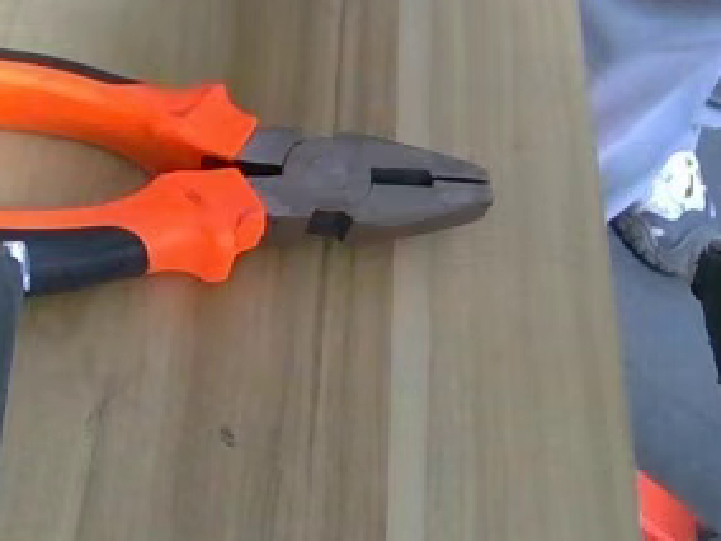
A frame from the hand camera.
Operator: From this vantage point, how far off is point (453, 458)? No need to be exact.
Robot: 22 cm
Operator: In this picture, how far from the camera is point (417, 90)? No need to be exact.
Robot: 26 cm
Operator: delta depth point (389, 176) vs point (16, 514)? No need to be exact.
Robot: 4 cm
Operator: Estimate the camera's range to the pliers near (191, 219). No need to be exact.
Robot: 20 cm
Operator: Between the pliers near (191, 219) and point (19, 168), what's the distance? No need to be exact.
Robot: 5 cm
